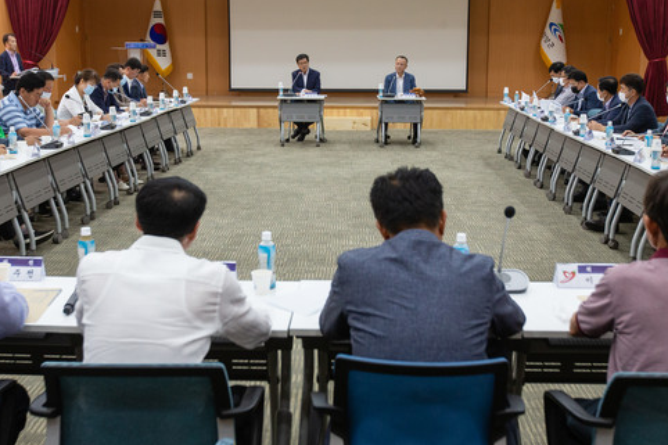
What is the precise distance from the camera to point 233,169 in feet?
27.0

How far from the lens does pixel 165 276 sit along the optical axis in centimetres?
177

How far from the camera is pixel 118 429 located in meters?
1.65

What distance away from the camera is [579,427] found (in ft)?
6.11

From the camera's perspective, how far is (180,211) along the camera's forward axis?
1.89 meters

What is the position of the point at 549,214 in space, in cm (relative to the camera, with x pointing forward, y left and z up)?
(629, -179, 7)

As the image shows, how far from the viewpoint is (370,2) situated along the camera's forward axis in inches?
504

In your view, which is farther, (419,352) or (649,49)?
(649,49)

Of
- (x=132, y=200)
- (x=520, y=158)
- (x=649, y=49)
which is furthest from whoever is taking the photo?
(x=649, y=49)

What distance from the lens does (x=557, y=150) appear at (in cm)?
688

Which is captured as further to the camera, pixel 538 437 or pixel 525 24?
pixel 525 24

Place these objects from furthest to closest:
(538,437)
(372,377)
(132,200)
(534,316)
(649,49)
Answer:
1. (649,49)
2. (132,200)
3. (538,437)
4. (534,316)
5. (372,377)

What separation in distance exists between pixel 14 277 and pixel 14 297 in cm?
60

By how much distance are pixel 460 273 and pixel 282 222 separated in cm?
437

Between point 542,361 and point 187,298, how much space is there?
126 cm

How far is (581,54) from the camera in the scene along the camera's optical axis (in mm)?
13238

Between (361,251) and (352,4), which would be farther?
(352,4)

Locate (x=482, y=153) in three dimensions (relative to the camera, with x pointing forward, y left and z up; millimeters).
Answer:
(9329, -1833, 853)

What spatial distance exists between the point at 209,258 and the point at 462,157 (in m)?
4.75

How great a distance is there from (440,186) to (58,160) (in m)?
4.29

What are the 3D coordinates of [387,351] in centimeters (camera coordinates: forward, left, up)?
(165, -12, -28)

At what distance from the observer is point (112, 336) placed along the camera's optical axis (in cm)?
174

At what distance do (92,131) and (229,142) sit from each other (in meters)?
4.03
